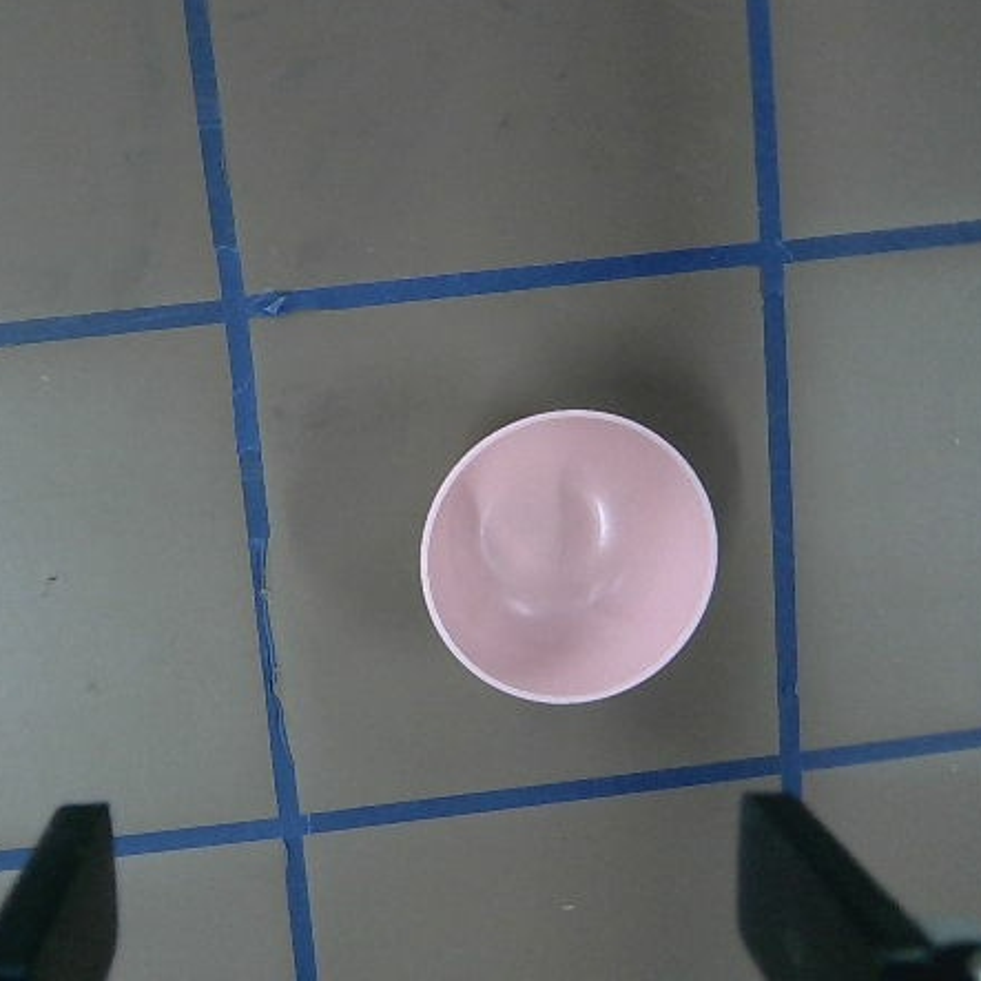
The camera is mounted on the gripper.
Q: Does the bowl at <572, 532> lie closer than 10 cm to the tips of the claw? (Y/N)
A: N
